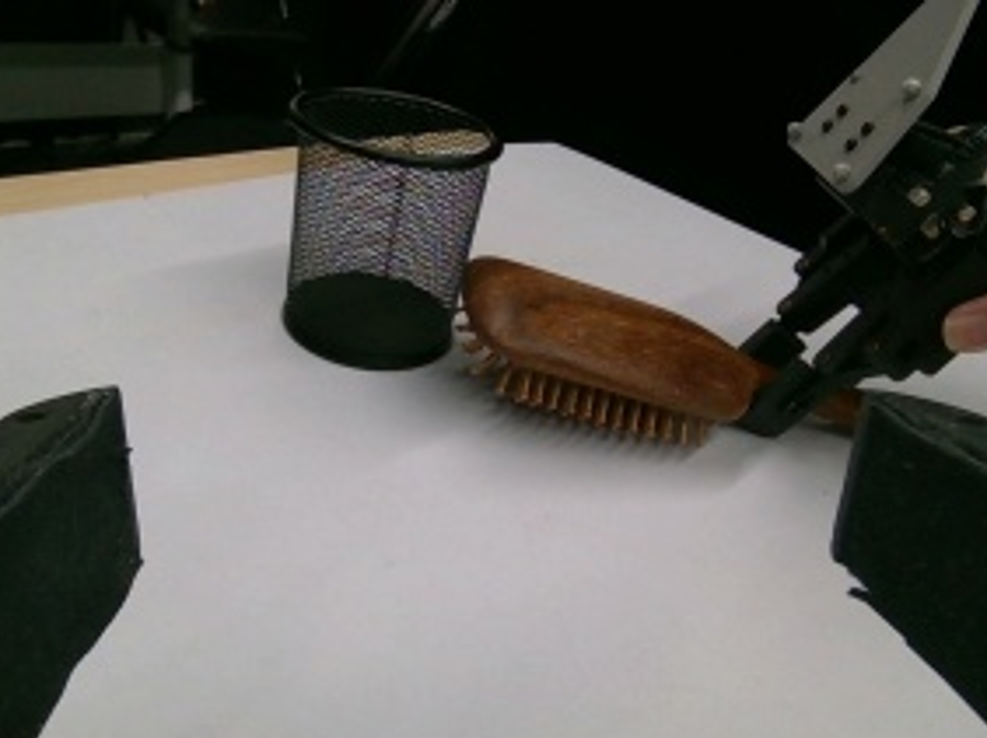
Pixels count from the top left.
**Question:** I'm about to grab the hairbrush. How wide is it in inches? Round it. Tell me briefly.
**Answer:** 2 in, roughly.

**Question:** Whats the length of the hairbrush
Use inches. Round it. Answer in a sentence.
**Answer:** I'd guess 5 in.

